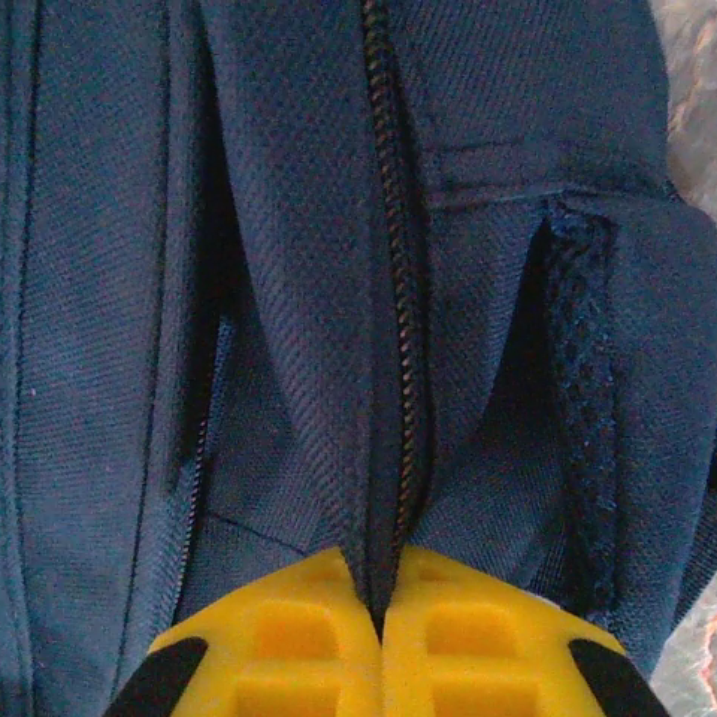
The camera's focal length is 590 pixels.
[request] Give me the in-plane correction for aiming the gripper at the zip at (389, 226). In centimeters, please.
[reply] 0.0 centimeters left and 5.1 centimeters up
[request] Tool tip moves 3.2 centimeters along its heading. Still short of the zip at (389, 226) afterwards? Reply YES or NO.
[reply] NO
